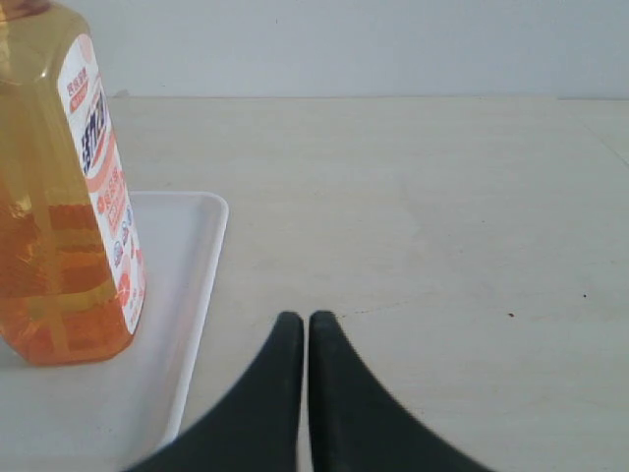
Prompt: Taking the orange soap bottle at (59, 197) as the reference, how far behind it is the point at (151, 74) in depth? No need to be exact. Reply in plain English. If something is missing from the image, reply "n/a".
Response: The distance from the camera to the point at (151, 74) minus the distance to the orange soap bottle at (59, 197) comes out to 399 mm.

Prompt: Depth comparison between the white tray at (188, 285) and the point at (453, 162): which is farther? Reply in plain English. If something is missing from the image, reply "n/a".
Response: As for the white tray at (188, 285) and the point at (453, 162), the farther away is the point at (453, 162).

